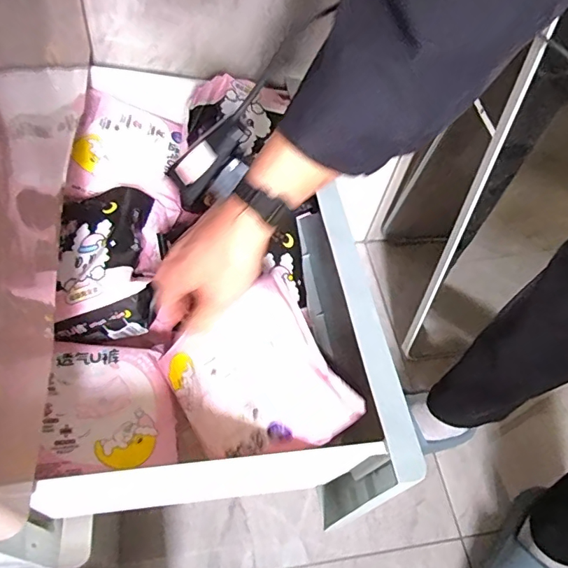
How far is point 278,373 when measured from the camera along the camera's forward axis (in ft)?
1.372

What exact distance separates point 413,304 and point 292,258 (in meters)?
0.444

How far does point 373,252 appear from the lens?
1.034 metres

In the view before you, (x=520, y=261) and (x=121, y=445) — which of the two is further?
(x=520, y=261)

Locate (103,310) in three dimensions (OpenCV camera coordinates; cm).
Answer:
(-18.7, 2.8, 48.9)

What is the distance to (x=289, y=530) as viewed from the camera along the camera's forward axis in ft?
2.296

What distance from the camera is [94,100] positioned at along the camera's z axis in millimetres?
591

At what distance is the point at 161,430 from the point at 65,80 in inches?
17.76

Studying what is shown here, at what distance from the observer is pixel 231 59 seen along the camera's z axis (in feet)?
2.158

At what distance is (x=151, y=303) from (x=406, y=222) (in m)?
0.676

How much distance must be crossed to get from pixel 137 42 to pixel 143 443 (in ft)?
1.643

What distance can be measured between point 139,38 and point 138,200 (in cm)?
23.6

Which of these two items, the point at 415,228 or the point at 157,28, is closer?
the point at 157,28

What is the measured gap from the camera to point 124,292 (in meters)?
0.485

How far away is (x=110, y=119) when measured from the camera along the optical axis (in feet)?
1.935

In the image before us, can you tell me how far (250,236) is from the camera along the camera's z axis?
14.39 inches

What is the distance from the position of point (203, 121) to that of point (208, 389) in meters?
0.311

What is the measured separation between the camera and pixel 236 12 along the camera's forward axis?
2.002ft

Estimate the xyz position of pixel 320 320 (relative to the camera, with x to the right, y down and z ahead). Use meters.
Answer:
(0.048, 0.047, 0.611)

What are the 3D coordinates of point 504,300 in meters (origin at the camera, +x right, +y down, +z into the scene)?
(0.531, 0.040, 1.136)

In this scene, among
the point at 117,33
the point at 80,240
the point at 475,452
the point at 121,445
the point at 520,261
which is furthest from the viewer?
the point at 520,261

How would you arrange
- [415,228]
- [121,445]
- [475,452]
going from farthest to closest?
[415,228], [475,452], [121,445]

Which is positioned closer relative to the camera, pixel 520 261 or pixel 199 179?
pixel 199 179
